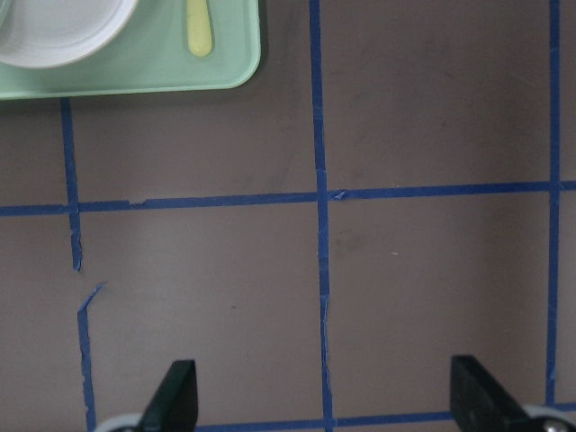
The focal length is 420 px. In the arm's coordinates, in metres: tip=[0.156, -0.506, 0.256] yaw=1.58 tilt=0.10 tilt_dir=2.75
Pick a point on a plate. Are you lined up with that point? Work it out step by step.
Plate: at (45, 33)
Where the gripper would land: (294, 270)
Gap right in the image ~ -0.230 m
Gap up in the image ~ 0.233 m
Image right, in the arm's axes = (cos(yaw), sin(yaw)) = (cos(1.58), sin(1.58)) = (-0.009, 1.000)
Image up, in the arm's axes = (-sin(yaw), cos(yaw)) = (-1.000, -0.009)
Move = gap right * image right + gap up * image up = -0.230 * (-0.009, 1.000) + 0.233 * (-1.000, -0.009) = (-0.231, -0.232) m
Target = tip + move = (0.156, -0.506) + (-0.231, -0.232) = (-0.075, -0.738) m
Distance to move = sqrt((-0.231)**2 + (-0.232)**2) = 0.327 m
Lined up (within 0.02 m)? 0.327 >= 0.02, so no
